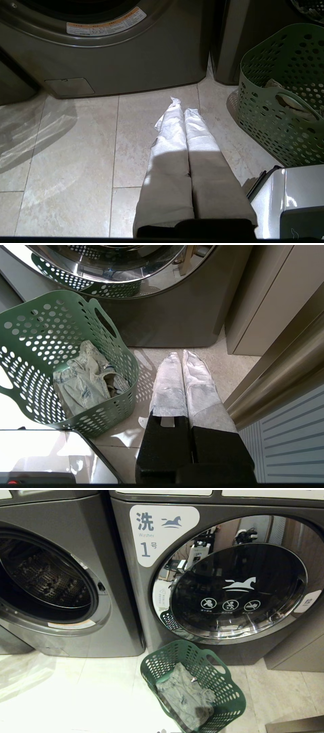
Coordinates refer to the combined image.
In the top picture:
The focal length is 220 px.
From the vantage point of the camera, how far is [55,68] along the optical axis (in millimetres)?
745

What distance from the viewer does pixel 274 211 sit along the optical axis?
469 mm

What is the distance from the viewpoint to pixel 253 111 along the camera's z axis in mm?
641

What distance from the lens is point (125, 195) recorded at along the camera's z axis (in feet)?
2.485

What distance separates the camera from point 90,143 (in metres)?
0.851

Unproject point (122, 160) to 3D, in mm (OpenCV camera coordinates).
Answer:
(-144, 145, 811)

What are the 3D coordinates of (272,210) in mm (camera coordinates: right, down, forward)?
(239, 191, 470)

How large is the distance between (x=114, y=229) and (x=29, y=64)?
0.607 meters

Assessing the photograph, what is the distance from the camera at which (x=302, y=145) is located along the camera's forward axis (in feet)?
1.866

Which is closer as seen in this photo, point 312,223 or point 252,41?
point 312,223

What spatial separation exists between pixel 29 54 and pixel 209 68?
2.157ft

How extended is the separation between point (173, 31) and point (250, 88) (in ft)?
0.910

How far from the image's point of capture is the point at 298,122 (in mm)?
510

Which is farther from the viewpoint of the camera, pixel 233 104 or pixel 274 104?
pixel 233 104

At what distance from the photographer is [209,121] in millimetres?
844

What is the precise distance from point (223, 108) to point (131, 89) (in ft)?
1.218
